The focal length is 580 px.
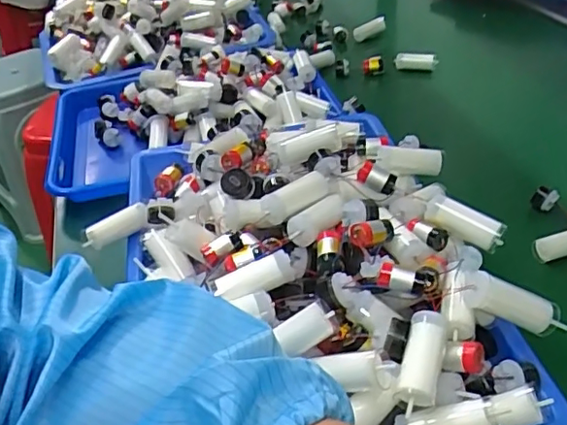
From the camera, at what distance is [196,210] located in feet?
1.50

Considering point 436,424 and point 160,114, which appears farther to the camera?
point 160,114

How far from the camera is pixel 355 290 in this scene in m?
0.35

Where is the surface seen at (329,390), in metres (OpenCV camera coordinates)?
(0.021, 0.080, 0.264)

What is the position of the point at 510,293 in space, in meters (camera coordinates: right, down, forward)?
(0.129, 0.046, 0.331)

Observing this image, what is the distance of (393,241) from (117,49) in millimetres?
602

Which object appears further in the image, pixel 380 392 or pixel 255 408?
pixel 380 392

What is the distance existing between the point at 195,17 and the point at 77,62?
18.4 centimetres

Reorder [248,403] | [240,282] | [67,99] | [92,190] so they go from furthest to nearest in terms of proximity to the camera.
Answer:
[67,99]
[92,190]
[240,282]
[248,403]

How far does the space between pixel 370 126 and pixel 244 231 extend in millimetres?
247

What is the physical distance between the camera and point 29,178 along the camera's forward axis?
148.9 centimetres

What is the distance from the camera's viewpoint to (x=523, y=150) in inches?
39.76

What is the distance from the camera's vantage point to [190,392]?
0.765 feet

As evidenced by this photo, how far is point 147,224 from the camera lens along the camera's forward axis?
46.7 cm

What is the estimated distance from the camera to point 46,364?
0.27 m

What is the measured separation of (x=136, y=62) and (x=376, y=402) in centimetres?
66.2

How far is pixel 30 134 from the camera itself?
1410 millimetres

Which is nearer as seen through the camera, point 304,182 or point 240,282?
point 240,282

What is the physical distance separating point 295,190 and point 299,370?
6.72 inches

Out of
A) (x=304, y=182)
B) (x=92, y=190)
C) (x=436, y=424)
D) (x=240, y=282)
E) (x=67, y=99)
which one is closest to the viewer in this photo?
(x=436, y=424)

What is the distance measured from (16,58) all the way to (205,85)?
1.40 m

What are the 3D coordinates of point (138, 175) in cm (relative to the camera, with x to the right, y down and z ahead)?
(-14.2, -3.7, 57.2)

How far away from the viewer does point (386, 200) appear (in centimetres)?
41.8
